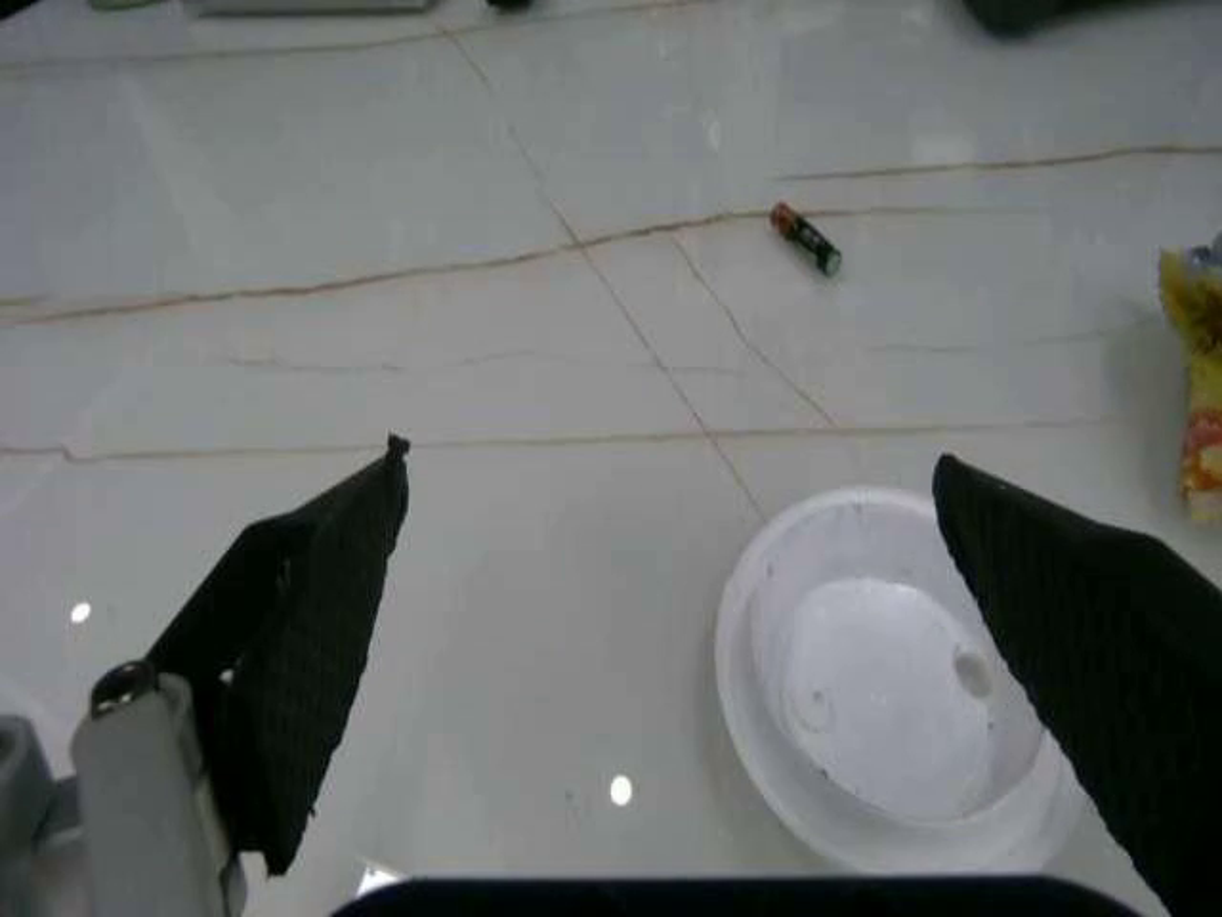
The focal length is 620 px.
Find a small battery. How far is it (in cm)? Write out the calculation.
Location: (787, 220)
Edges: (772, 208), (839, 268)
Span in pixels = sqrt((839 - 772)^2 + (268 - 208)^2) = 90 px
Physical span ≈ 4.6 cm
Depth = focal length * physical span / span in pixels = 620 * 4.6 / 90 = 31.7 cm
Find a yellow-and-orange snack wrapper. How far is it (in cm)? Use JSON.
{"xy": [1198, 459], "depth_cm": 19.9}
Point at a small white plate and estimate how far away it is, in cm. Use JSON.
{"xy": [884, 726], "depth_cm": 17.8}
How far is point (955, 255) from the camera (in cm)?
29.0
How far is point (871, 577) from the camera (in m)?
0.204
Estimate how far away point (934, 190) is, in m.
0.320
